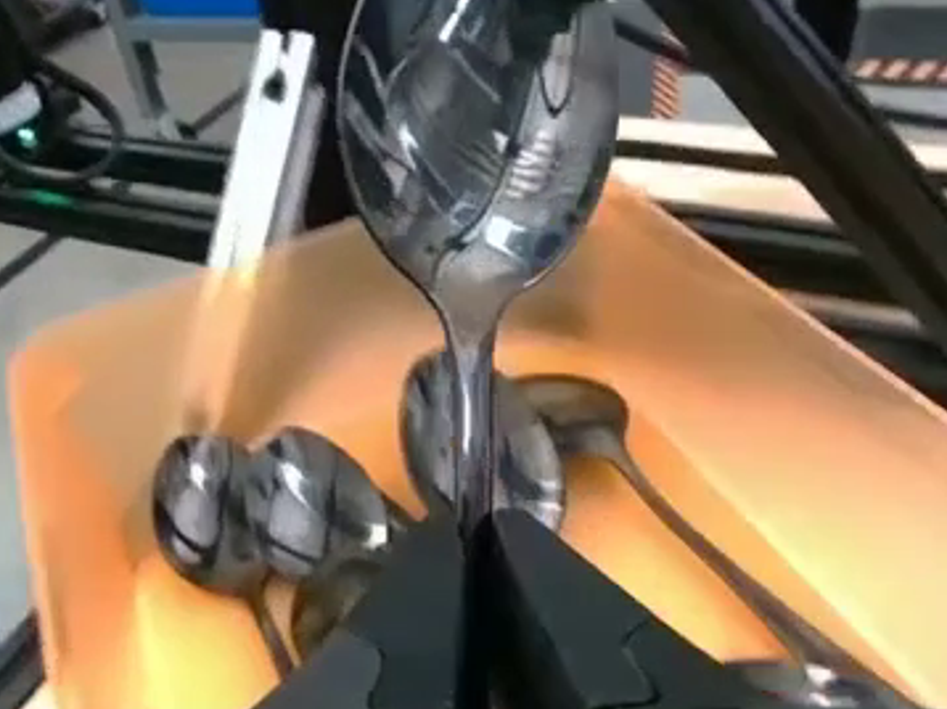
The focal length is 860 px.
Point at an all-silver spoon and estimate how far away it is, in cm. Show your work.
Location: (474, 101)
Endpoints: (361, 211), (591, 211)
Apparent size = 591 - 361 = 230 px
Actual size ≈ 2.9 cm
Depth = focal length · actual size / apparent size = 860 · 2.9 / 230 = 10.8 cm
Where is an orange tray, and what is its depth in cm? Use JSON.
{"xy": [789, 458], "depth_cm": 23.5}
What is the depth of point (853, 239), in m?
0.248
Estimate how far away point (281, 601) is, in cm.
23.3
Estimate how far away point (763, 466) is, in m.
0.242
